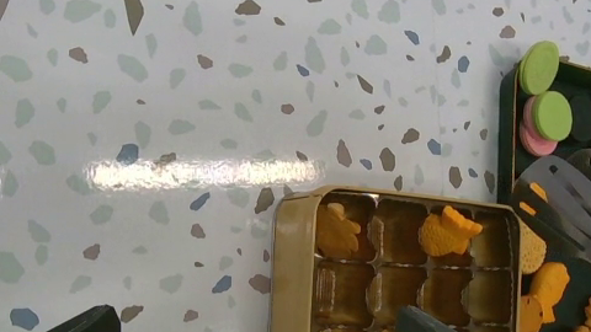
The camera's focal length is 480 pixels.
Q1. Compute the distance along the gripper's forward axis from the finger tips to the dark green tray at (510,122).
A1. 0.267 metres

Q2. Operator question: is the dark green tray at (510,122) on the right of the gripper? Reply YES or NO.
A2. YES

